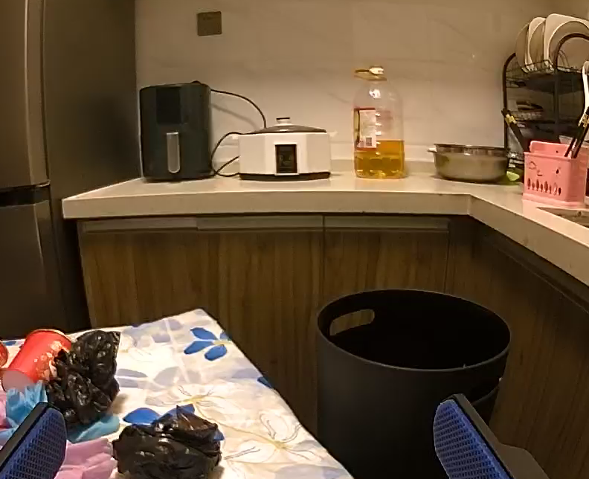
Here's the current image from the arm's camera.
> What is the depth value of the crumpled black bag at pixel [171, 450]? Round it. Don't use digits. Write none for anything that's not in the picture.
Thirty centimetres
